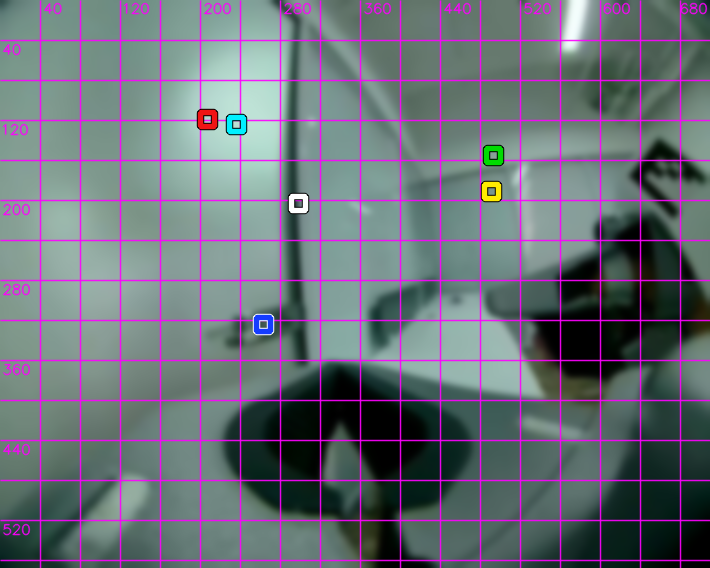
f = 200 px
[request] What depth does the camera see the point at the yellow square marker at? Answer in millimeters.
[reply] 2151 mm
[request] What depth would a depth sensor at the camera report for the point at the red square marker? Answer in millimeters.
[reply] 279 mm
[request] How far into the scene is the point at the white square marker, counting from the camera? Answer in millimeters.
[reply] 502 mm
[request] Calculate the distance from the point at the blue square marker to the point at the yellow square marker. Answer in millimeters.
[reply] 2873 mm
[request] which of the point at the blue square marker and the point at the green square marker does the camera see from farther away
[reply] The point at the green square marker
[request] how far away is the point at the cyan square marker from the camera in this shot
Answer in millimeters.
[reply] 342 mm
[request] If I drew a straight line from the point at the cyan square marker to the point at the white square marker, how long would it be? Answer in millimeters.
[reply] 255 mm
